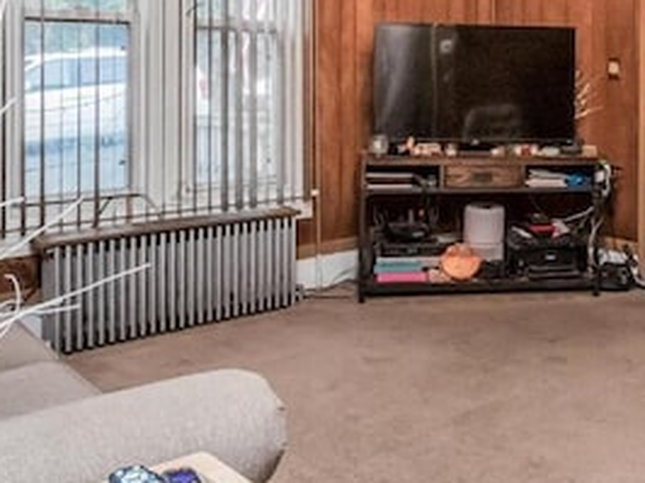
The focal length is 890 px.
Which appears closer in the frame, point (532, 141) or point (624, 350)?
point (624, 350)

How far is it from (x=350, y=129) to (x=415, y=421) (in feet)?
7.46

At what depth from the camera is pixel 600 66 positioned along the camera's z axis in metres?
4.92

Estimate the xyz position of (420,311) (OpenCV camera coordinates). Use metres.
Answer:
(0.49, 0.34, 4.44)

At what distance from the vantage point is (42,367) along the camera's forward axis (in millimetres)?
2443

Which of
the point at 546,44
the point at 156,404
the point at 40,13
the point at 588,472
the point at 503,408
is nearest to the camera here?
the point at 156,404

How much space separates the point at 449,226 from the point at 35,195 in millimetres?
2224

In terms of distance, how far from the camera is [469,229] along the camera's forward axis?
4856 millimetres

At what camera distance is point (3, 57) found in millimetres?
3847

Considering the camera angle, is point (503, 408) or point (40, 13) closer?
point (503, 408)

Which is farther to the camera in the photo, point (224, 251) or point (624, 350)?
point (224, 251)

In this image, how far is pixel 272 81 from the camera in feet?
15.0

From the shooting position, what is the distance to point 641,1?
458 centimetres

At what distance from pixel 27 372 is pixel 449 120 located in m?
2.87

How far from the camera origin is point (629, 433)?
9.52 ft

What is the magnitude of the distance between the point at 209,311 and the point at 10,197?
101 centimetres

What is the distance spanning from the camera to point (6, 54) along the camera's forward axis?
152 inches

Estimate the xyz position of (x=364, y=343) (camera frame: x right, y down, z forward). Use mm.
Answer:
(198, 430, 3991)

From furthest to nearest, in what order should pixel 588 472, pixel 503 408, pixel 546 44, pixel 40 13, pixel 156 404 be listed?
pixel 546 44 > pixel 40 13 > pixel 503 408 > pixel 588 472 > pixel 156 404

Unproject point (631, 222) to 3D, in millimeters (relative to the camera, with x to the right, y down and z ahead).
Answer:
(1734, -94, 4854)

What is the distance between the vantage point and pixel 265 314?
4560 mm

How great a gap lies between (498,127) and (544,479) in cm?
247

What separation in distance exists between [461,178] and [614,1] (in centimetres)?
139
